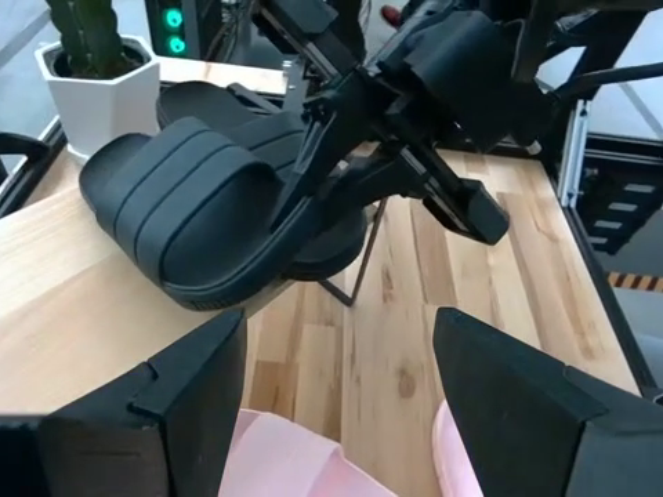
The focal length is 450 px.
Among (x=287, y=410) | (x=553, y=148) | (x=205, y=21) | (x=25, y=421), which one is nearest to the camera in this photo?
(x=25, y=421)

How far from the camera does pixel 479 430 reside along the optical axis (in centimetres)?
8.6

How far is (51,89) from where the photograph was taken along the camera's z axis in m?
0.50

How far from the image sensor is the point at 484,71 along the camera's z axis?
0.721 ft

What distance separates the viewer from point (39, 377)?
26.7 centimetres

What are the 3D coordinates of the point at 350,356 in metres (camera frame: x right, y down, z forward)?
(0.019, 0.114, 0.470)

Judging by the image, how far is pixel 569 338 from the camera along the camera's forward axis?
525mm

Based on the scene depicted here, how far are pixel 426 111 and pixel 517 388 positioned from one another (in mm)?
190

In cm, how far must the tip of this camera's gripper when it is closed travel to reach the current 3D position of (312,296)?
40.7

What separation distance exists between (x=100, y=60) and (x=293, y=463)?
0.49 meters

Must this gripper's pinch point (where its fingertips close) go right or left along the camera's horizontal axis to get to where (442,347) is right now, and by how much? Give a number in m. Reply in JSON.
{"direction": "right", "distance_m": 0.020}

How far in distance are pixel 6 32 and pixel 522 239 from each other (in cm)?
312.5

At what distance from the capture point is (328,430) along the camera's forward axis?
41.9 centimetres

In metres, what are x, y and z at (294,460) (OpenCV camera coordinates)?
(-0.029, 0.167, 0.349)

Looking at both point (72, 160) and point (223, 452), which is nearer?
point (223, 452)

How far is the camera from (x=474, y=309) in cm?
53.5

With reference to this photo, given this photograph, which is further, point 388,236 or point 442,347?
point 388,236

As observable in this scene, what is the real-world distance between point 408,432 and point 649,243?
1.97 m

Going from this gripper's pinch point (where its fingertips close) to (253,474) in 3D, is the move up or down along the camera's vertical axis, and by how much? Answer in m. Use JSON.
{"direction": "down", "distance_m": 0.160}

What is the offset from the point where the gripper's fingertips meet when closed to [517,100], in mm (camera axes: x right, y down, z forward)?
(89, -95, 121)

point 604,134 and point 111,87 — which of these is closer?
point 111,87

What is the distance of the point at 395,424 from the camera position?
431mm

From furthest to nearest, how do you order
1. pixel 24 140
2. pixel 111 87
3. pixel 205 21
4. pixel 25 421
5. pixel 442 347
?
1. pixel 205 21
2. pixel 24 140
3. pixel 111 87
4. pixel 442 347
5. pixel 25 421

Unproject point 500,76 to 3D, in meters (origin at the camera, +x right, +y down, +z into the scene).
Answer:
(0.083, -0.084, 0.223)

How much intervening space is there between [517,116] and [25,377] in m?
0.32

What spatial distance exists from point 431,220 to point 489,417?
22.07 inches

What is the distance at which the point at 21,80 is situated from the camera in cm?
221.9
